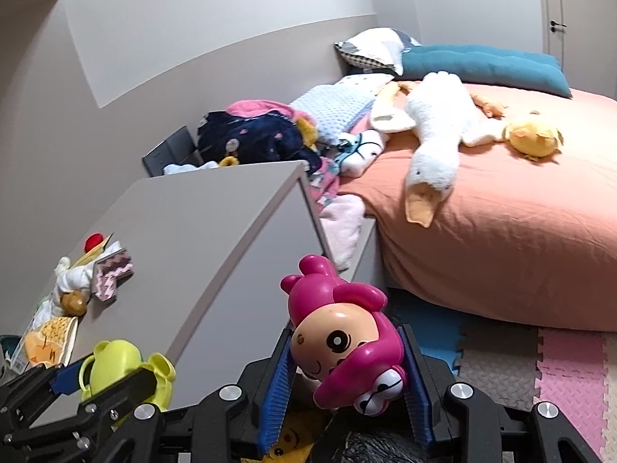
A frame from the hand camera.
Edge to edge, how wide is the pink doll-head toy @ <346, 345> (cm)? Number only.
3.7
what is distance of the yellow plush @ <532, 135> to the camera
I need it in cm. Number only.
76.2
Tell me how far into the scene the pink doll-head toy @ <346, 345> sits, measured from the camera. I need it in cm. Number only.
9.5
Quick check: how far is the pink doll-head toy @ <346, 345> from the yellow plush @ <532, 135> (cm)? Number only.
100.1
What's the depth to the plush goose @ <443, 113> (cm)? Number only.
84.8
